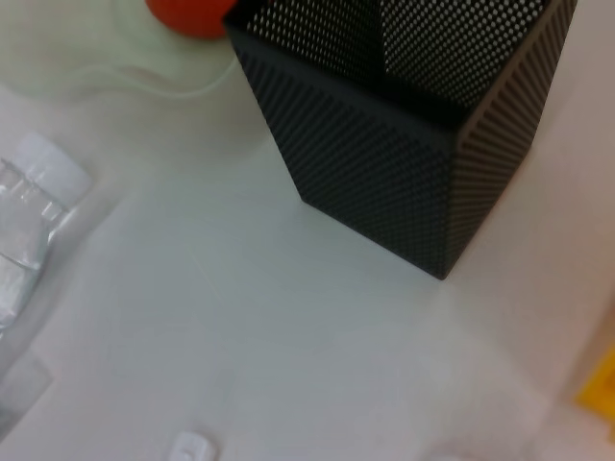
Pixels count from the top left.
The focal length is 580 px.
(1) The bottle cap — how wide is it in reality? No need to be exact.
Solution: around 2 cm
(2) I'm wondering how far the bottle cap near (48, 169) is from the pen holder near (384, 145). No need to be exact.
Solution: around 20 cm
